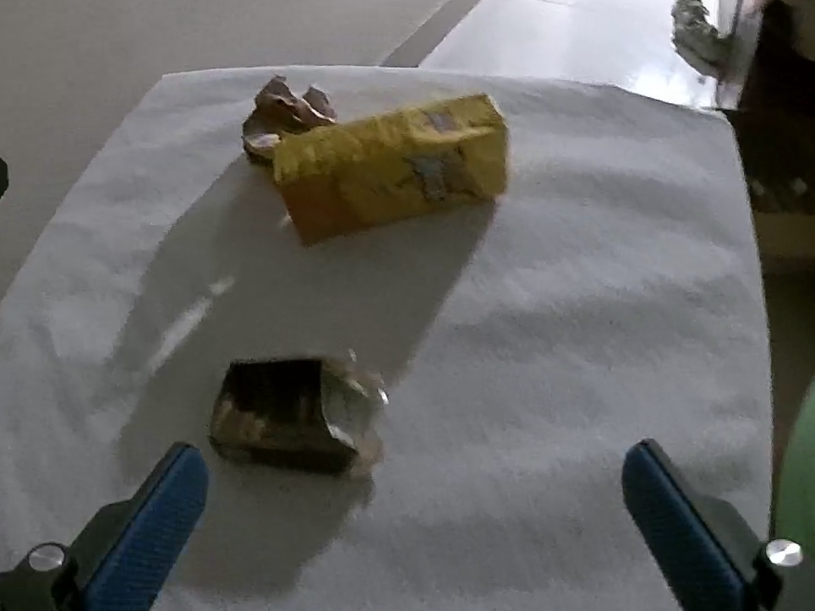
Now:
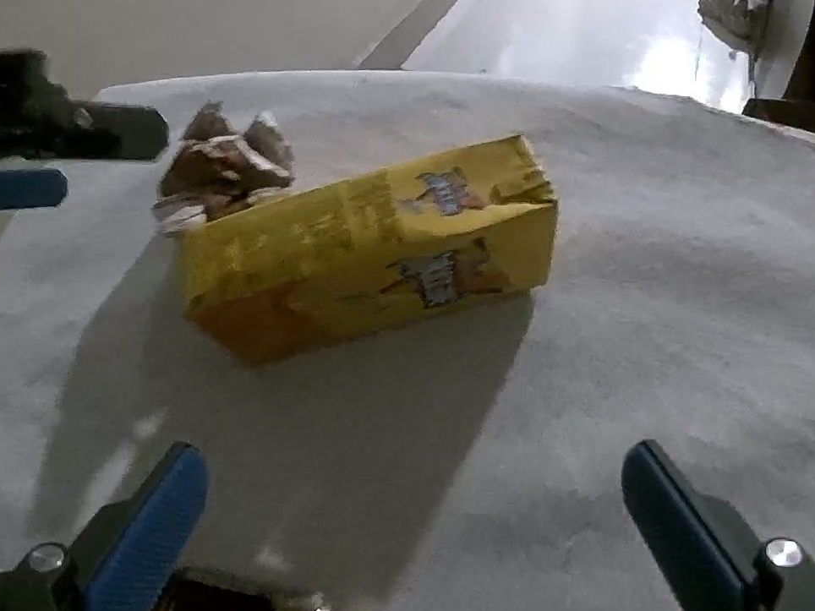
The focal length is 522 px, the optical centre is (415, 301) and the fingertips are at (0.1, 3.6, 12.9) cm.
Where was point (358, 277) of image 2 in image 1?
[385, 171]
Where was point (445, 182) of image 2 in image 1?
[439, 117]
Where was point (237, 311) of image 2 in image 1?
[308, 189]
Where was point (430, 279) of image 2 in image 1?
[429, 177]
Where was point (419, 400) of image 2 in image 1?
[419, 259]
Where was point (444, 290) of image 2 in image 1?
[438, 188]
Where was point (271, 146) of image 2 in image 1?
[321, 106]
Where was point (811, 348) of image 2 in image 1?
[702, 240]
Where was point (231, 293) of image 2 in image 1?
[307, 172]
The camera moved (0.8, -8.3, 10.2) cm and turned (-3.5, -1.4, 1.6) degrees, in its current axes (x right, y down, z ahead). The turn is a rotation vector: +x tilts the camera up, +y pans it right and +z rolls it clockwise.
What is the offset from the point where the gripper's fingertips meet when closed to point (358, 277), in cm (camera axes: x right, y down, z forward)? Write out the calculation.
Same point in image 1: (385, 171)
Lens distortion: small
Without the rotation = (385, 171) rotated by (3.5, 1.4, -1.6) degrees = (393, 137)
Disparity in y = 137 - 277 = -140 px
Pixels from centre = 137 - 301 = -164 px
Depth = (focal length · move down - pixels from centre · move ahead) / disparity = (522 · (-8.3) - (-164) · 10.2) / (-140) = (-4332.6 - (-1672.8)) / (-140) = -2659.8 / (-140) = 19.0 cm
Right of the camera = (x - centre x) · depth / focal length = (358 - 415) · 19.0 / 522 = -2.1 cm
Down from the camera = (y - centre y) · depth / focal length = (277 - 301) · 19.0 / 522 = -0.9 cm
From the fingertips = (right, down, depth) - fingertips = (-2.1, -0.9, 19.0) - (0.1, 3.6, 12.9) = (-2.2, -4.5, 6.1) cm
Between the fingers? no
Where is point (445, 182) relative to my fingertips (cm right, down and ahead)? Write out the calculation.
Same point in image 1: (439, 117)
Lens distortion: too large to triangulate
Depth by eye ≈ 18.0 cm
Right of the camera = (x - centre x) · depth / focal length = (445 - 415) · 18.0 / 522 = 1.0 cm
Down from the camera = (y - centre y) · depth / focal length = (182 - 301) · 18.0 / 522 = -4.1 cm
From the fingertips = (right, down, depth) - fingertips = (1.0, -4.1, 18.0) - (0.1, 3.6, 12.9) = (0.9, -7.7, 5.1) cm
Between the fingers? no
